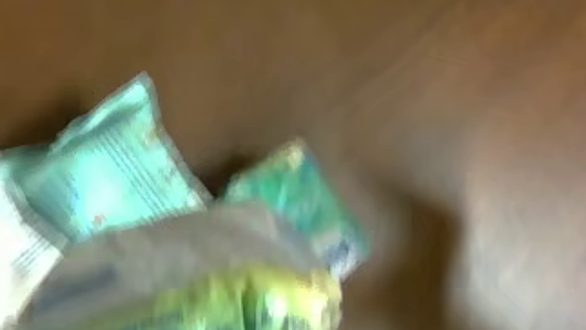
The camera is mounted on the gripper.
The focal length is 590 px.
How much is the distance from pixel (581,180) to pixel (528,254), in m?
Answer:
around 0.08m
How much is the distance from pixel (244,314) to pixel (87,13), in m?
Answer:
around 0.29m
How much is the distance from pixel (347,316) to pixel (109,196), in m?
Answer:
around 0.16m
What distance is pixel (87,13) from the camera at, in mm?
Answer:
around 319mm
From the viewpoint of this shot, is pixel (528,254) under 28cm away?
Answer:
no
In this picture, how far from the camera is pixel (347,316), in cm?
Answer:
around 36cm
